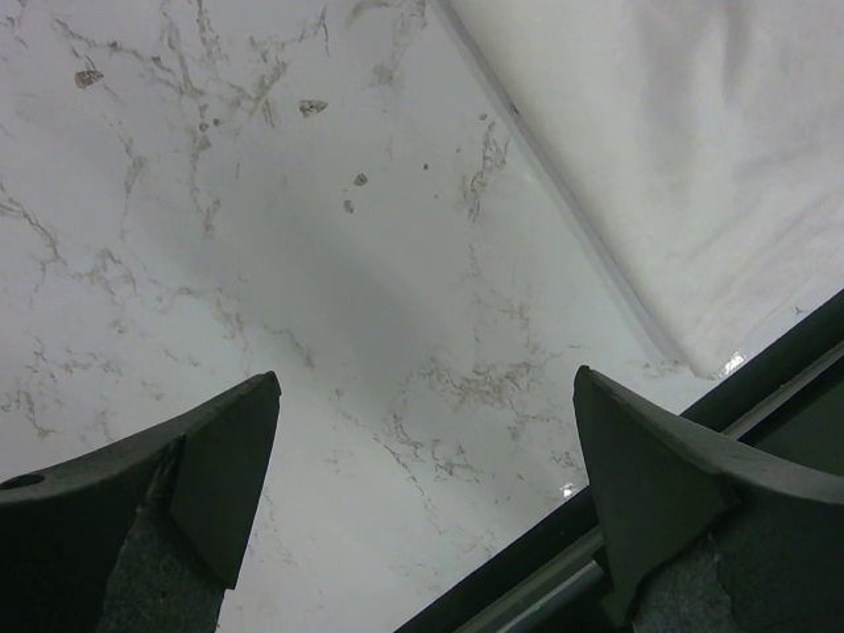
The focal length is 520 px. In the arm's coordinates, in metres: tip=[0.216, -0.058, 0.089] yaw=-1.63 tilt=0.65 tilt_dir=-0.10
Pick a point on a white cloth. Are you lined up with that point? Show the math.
White cloth: at (687, 118)
Going straight down, the gripper lands at: (421, 316)
Error right in the picture ≈ 0.113 m
Error up in the picture ≈ 0.084 m
Picture right, in the arm's axes = (cos(yaw), sin(yaw)) = (cos(-1.63), sin(-1.63)) = (-0.059, -0.998)
Picture up, in the arm's axes = (-sin(yaw), cos(yaw)) = (0.998, -0.059)
Move = error right × picture right + error up × picture up = 0.113 × (-0.059, -0.998) + 0.084 × (0.998, -0.059) = (0.077, -0.118) m
Goal = tip + move = (0.216, -0.058) + (0.077, -0.118) = (0.293, -0.176) m
Distance to move = √(0.077² + (-0.118)²) = 0.141 m
Lined up (within 0.02 m)? 0.141 ≥ 0.02, so no
